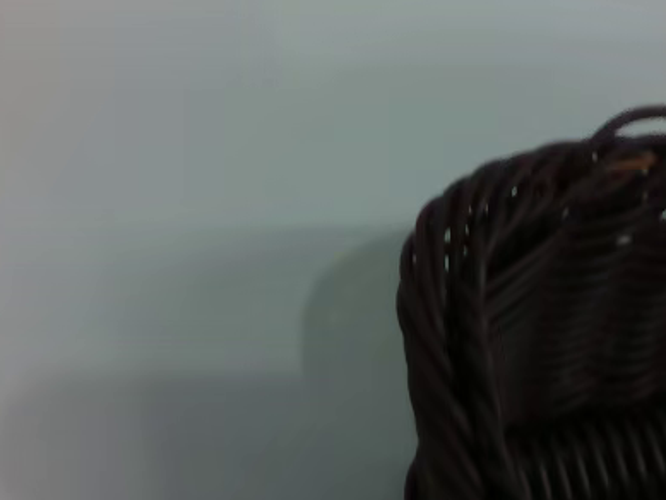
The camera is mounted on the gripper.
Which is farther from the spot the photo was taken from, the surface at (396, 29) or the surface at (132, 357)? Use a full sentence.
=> In this photo, of the surface at (396, 29) and the surface at (132, 357), the more distant one is the surface at (396, 29).
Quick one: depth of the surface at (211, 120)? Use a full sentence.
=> The estimated depth of the surface at (211, 120) from the camera is 37.9 centimetres.
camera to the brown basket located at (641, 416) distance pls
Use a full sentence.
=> From the lens, the brown basket located at (641, 416) is about 34.0 centimetres away.
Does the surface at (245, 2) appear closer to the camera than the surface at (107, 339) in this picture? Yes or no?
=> no
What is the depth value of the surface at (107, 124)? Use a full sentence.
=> In this image, the depth of the surface at (107, 124) is roughly 37.2 centimetres.
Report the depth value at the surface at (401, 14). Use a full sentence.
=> As far as I can tell, the surface at (401, 14) is 41.9 centimetres from the camera.
